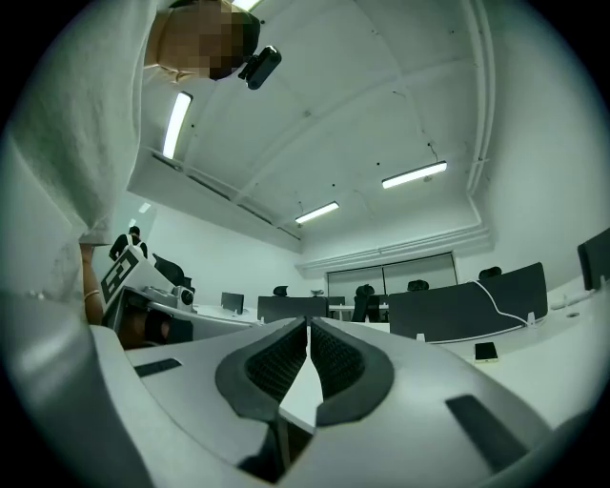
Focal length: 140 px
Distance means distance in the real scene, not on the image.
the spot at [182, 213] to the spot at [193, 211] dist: 28 cm.
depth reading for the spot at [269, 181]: 318 cm.
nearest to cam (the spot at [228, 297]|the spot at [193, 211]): The spot at [228, 297].
